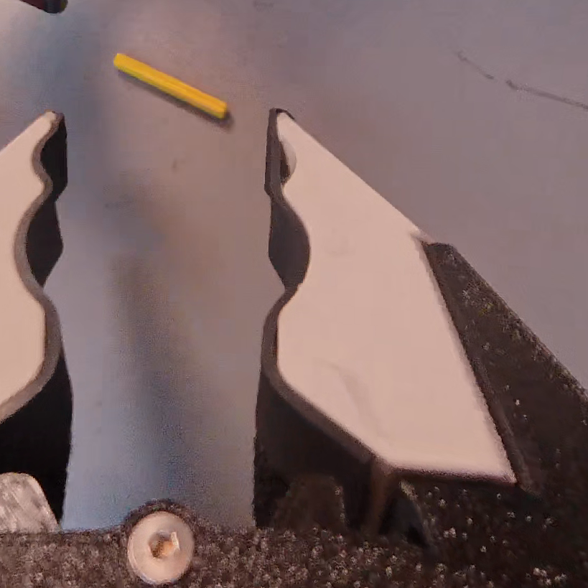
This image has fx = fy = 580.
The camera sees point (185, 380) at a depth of 16.3cm.
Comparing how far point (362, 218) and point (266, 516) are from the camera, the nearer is point (362, 218).
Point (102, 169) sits 16.5cm from the camera.
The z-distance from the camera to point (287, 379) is 7.6cm.
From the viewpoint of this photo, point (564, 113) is 17.4cm away.
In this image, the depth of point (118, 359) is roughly 16.2cm.
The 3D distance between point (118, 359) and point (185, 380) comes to 2.0cm.
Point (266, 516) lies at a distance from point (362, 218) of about 9.3cm.
